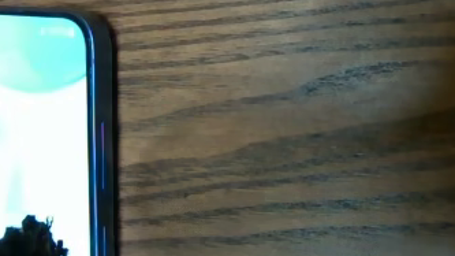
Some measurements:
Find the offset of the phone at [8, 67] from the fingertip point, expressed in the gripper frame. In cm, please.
Left by 7.9 cm, then up by 2.4 cm, then forward by 4.3 cm
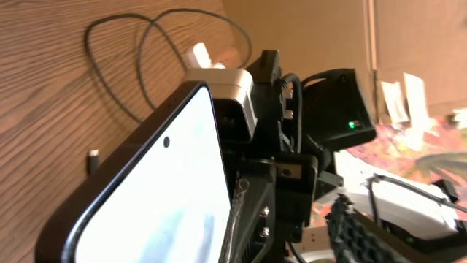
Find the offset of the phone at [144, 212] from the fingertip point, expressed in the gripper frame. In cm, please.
Left by 2.2 cm, then up by 2.6 cm, then back by 2.5 cm
